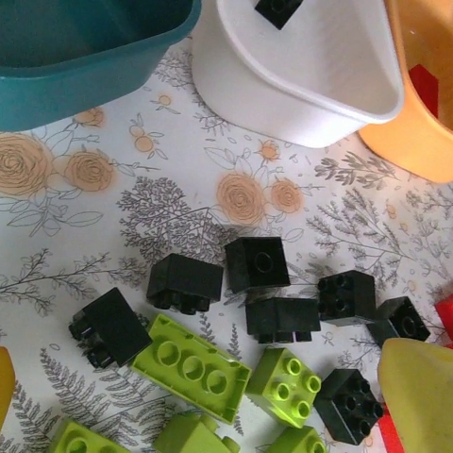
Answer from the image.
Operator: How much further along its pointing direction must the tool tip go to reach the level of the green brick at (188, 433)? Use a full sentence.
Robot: Ignoring sideways offset, the green brick at (188, 433) is ahead of the fingertips along the tool axis by 4.1 cm.
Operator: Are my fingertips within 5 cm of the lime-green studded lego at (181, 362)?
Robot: No.
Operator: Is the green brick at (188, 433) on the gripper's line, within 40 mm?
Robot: No.
